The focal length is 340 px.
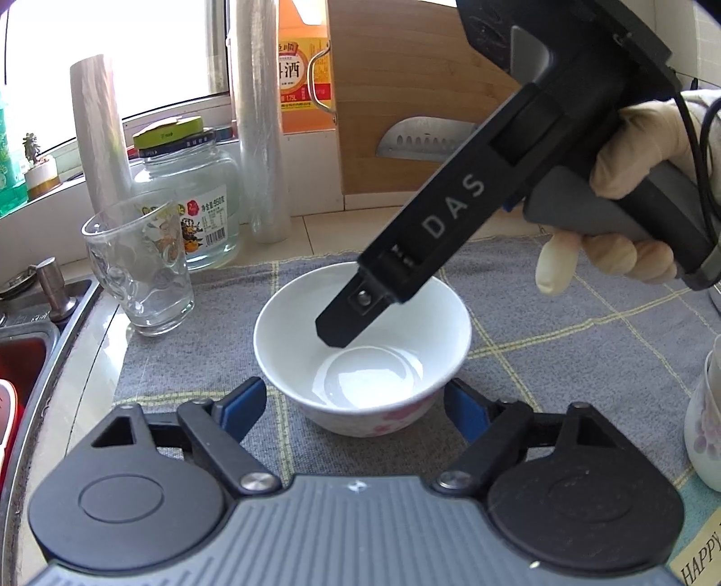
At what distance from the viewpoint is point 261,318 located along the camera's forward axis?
17.1 cm

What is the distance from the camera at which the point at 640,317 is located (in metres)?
0.245

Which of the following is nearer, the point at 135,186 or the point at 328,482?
the point at 328,482

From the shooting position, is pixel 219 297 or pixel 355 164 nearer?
pixel 219 297

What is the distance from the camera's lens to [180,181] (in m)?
0.260

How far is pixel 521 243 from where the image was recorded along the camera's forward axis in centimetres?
35.3

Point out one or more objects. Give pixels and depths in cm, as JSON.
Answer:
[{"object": "grey checked mat", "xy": [563, 360], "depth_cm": 21.0}, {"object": "white bowl", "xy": [360, 356], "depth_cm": 20.7}, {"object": "cutting board", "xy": [406, 90], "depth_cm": 30.5}]

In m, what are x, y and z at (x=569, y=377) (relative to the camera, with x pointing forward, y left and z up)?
(0.197, -0.150, -0.053)

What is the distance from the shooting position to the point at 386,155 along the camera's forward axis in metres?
0.318

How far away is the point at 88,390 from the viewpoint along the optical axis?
0.612 ft

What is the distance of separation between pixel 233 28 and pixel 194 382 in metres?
0.316

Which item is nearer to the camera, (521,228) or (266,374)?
(266,374)

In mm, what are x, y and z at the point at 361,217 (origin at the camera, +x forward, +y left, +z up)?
(408, -7, 104)

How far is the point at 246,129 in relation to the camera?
28.9 centimetres

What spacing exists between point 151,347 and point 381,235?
0.716ft

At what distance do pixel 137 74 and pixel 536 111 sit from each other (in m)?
0.587

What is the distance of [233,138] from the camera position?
315 mm

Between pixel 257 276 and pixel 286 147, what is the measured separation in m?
0.177
